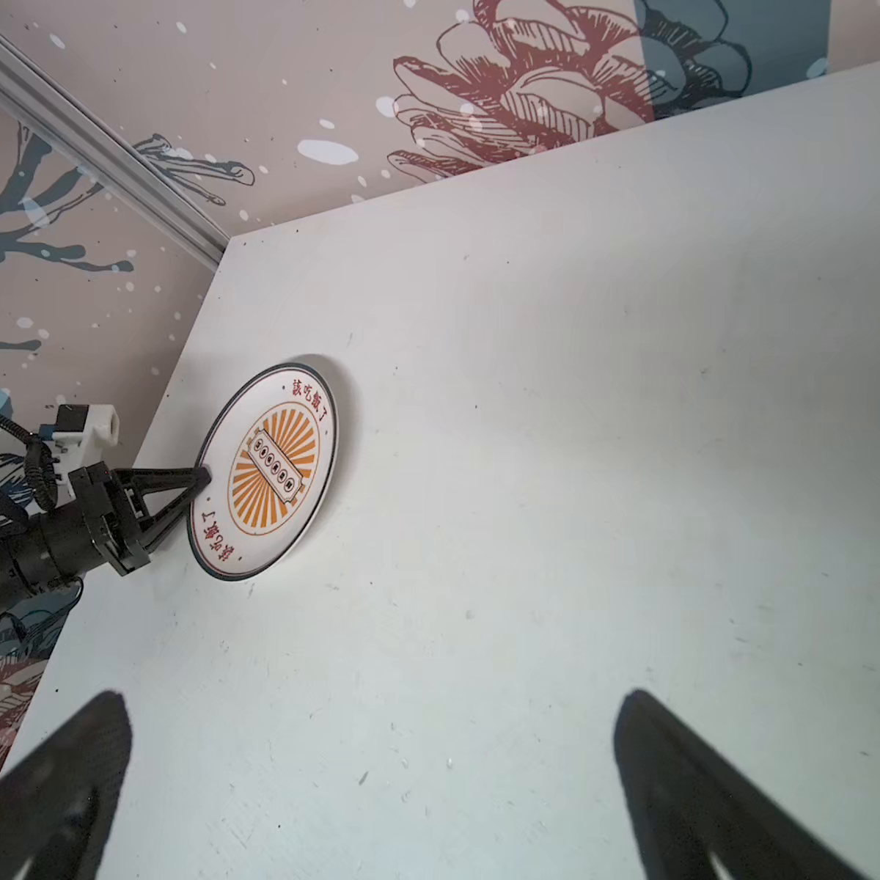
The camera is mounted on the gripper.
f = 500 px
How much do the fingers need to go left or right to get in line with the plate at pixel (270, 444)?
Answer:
Should be 8.7cm to the left.
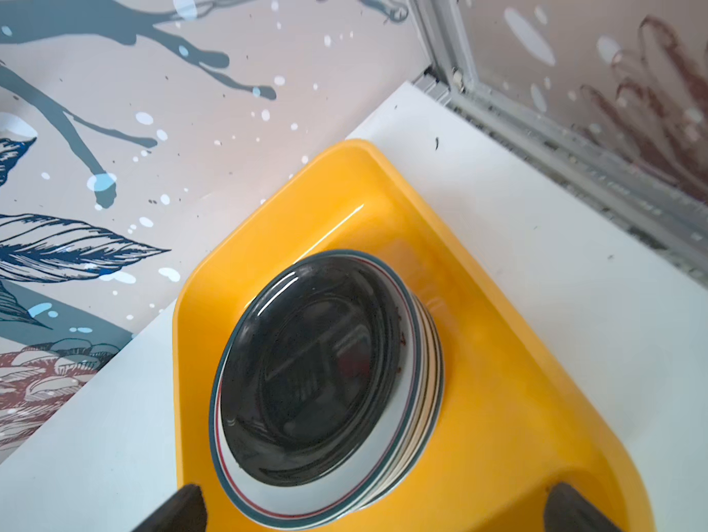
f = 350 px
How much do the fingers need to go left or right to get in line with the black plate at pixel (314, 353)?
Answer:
Should be 4.3cm to the left.
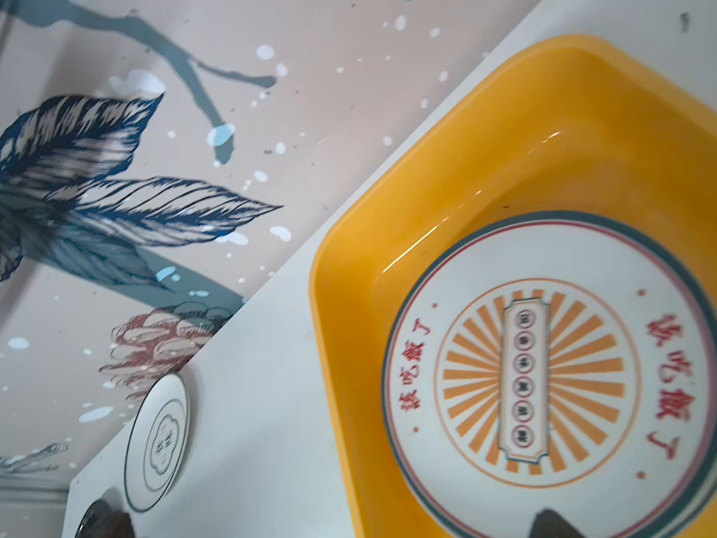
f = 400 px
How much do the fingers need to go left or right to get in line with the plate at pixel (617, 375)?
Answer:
Should be 14.1cm to the right.
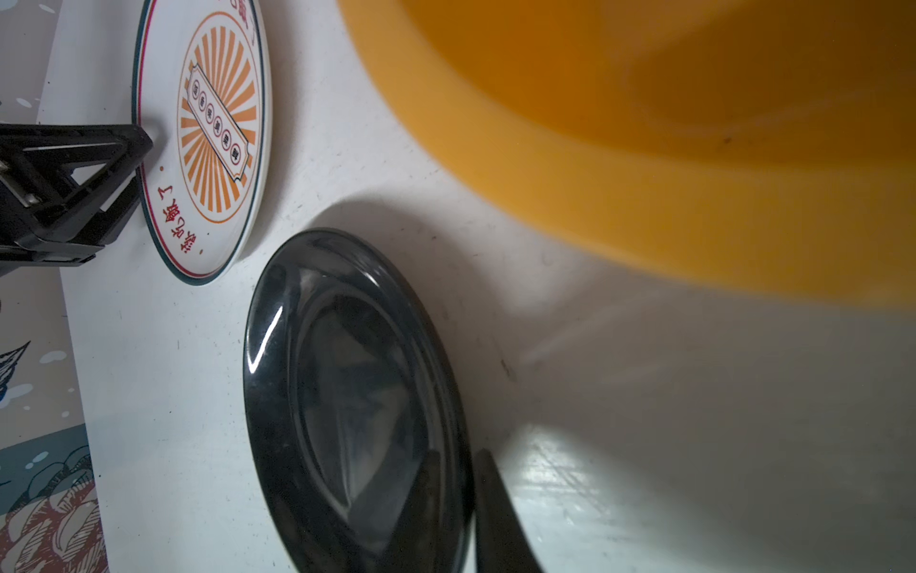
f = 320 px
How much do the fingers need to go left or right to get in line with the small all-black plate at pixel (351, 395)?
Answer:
Should be 4.4cm to the left.
